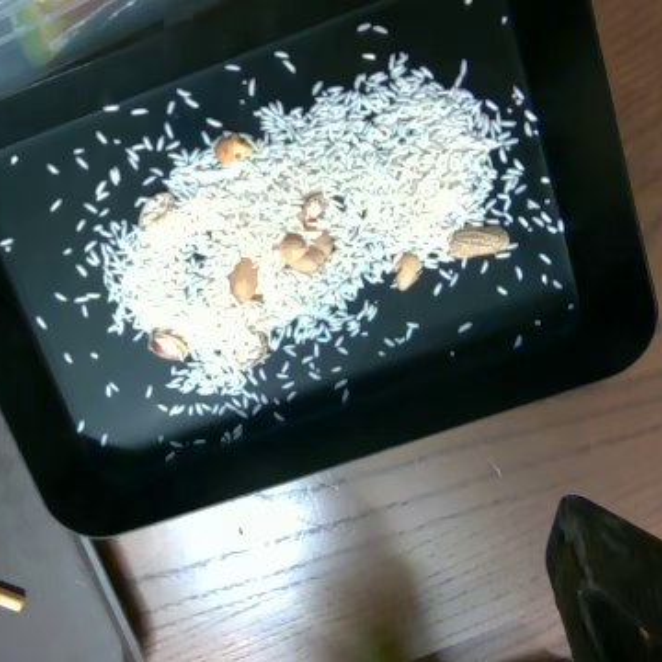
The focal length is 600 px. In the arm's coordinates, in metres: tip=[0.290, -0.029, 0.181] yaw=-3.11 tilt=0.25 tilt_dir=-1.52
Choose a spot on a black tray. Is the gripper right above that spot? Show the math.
Black tray: at (559, 333)
Where the gripper would land: (250, 330)
Gap right in the picture ≈ 0.148 m
Gap up in the picture ≈ -0.001 m
Picture right, in the arm's axes = (cos(yaw), sin(yaw)) = (cos(-3.11), sin(-3.11)) = (-1.000, -0.032)
Picture up, in the arm's axes = (-sin(yaw), cos(yaw)) = (0.032, -1.000)
Move = gap right * picture right + gap up * picture up = 0.148 * (-1.000, -0.032) + (-0.001) * (0.032, -1.000) = (-0.148, -0.004) m
Goal = tip + move = (0.290, -0.029) + (-0.148, -0.004) = (0.142, -0.033) m
Length of the move = sqrt((-0.148)^2 + (-0.004)^2) = 0.148 m
Lined up (within 0.02 m)? 0.148 >= 0.02, so no
